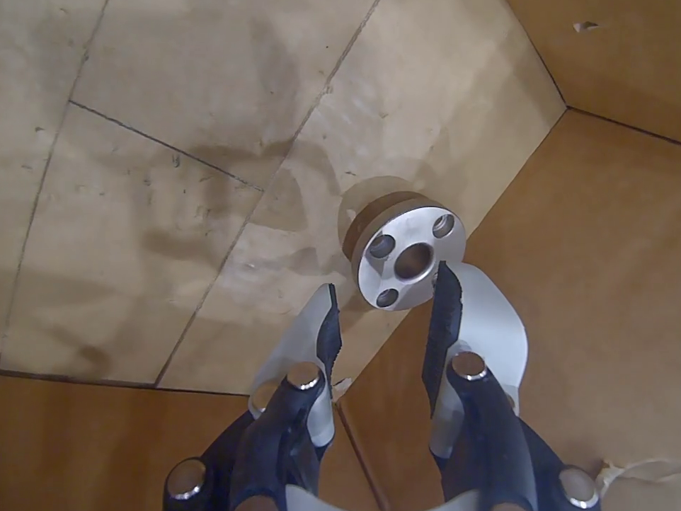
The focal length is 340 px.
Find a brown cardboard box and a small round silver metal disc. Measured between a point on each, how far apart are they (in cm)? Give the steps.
Brown cardboard box: pixel (660, 252), depth ≈ 12.6 cm
Small round silver metal disc: pixel (406, 260), depth ≈ 15.9 cm
Difference across the image ≈ 9.8 cm
Depth difference = 15.9 − 12.6 = 3.3 cm
Straight-line distance = √(difference across the image² + depth difference²) = √(9.8² + 3.3²) = 10.3 cm
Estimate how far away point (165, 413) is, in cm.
15.8
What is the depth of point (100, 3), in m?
0.08
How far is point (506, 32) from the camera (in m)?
0.13
